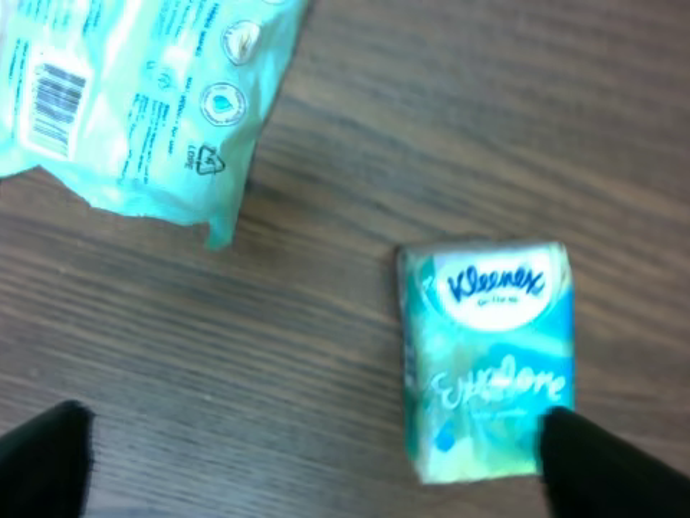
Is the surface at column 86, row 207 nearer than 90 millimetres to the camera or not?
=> no
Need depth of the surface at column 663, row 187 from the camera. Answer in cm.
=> 17 centimetres
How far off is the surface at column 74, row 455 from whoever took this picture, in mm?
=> 74 millimetres
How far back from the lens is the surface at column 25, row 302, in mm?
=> 153 millimetres
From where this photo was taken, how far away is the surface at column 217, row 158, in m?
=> 0.13 metres
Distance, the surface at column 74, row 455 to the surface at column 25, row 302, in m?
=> 0.10 metres
